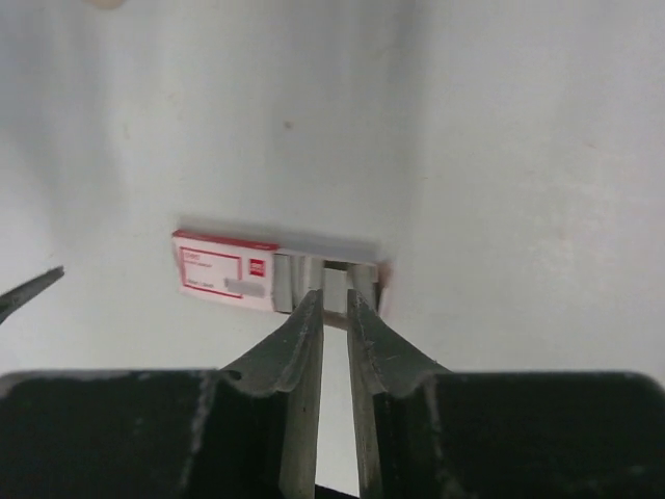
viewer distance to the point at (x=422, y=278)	21.5 cm
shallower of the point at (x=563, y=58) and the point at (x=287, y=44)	The point at (x=563, y=58)
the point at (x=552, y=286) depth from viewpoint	19.6 cm
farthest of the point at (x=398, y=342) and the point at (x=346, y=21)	The point at (x=346, y=21)
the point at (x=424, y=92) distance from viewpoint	18.6 cm
